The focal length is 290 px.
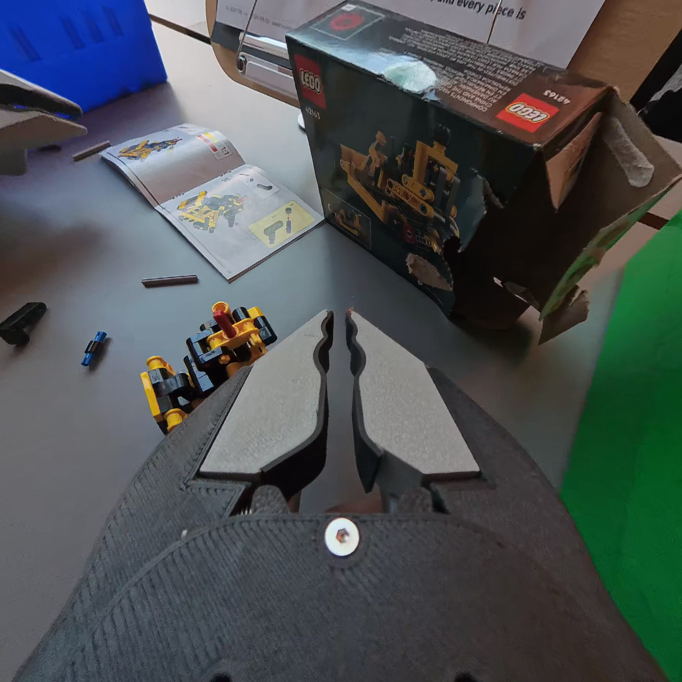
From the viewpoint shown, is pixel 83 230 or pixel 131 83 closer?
pixel 83 230

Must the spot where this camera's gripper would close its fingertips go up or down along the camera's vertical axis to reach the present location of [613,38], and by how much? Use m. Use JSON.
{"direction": "up", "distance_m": 0.140}

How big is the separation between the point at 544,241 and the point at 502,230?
0.021 metres

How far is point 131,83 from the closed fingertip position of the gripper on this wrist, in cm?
45.8

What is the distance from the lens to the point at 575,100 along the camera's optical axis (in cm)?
9.9

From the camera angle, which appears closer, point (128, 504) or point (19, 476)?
point (128, 504)

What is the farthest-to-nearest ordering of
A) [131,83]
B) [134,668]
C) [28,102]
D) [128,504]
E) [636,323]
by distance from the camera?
[131,83], [28,102], [636,323], [128,504], [134,668]

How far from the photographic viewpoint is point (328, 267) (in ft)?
0.744

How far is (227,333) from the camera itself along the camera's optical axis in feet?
0.425

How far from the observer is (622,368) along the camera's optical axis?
15.3 cm

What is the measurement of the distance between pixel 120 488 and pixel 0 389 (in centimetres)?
10.8

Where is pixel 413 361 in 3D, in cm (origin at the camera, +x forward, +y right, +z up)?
(9.9, 2.5, -0.7)

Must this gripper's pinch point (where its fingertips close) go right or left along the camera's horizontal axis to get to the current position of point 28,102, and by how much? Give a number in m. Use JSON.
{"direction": "left", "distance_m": 0.225}

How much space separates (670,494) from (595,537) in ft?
0.114

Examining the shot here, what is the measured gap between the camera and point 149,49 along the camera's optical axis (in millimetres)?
355

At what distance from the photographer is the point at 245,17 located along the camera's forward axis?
0.780ft

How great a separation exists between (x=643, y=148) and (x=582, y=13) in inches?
4.60

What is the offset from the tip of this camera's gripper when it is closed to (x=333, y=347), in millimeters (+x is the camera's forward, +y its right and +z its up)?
(39, -5, -18)

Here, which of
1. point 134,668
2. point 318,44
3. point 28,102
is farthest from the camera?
point 28,102

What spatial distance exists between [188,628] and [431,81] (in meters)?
0.169

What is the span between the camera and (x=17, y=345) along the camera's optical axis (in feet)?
0.624

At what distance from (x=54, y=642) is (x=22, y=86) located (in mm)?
324

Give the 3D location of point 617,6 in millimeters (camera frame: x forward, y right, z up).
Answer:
(142, 137, 166)

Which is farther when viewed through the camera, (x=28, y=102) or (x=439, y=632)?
(x=28, y=102)

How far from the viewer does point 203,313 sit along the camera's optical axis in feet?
0.671

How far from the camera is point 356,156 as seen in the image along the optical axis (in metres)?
0.167

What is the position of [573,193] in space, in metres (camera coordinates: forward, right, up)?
(0.126, 0.102, 0.065)
